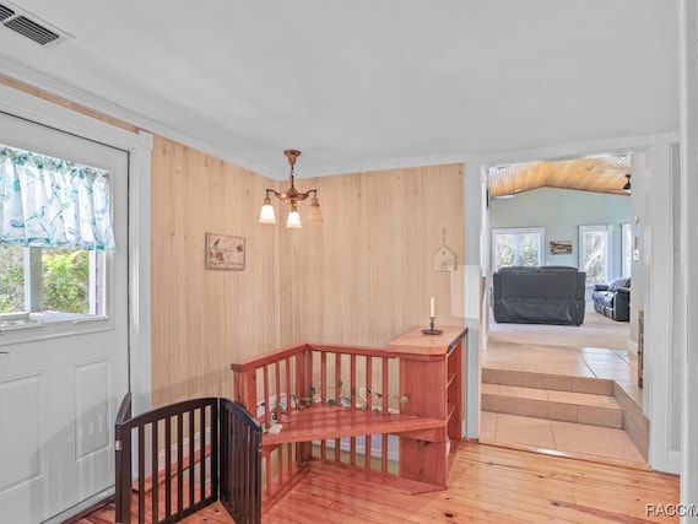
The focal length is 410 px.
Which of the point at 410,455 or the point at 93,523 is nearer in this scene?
the point at 93,523

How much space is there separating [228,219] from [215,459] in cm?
180

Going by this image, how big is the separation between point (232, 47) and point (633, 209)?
198 inches

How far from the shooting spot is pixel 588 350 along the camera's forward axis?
200 inches

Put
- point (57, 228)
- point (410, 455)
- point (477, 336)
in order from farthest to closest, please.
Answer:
point (477, 336) → point (410, 455) → point (57, 228)

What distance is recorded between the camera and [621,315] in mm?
7633

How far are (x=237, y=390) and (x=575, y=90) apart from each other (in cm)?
248

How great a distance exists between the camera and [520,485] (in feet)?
8.59

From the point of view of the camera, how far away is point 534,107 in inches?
94.4

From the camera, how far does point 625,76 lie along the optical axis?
202cm

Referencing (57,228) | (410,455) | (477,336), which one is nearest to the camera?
(57,228)

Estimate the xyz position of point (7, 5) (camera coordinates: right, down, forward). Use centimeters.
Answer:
(-123, -93, 146)

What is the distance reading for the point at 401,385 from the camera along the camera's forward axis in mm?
2730

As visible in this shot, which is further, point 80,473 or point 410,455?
point 410,455

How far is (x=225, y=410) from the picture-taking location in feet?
7.46

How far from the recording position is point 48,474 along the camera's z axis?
2077 mm

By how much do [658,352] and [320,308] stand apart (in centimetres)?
257

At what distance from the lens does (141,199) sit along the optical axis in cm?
254

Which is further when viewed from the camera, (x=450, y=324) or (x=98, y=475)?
(x=450, y=324)

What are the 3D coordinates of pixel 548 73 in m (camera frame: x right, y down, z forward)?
(0.96, -0.91, 1.99)

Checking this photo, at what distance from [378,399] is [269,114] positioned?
2484 millimetres

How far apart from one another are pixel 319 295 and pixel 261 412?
1.14 m

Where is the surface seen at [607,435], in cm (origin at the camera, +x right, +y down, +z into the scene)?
(208, 139, 334)
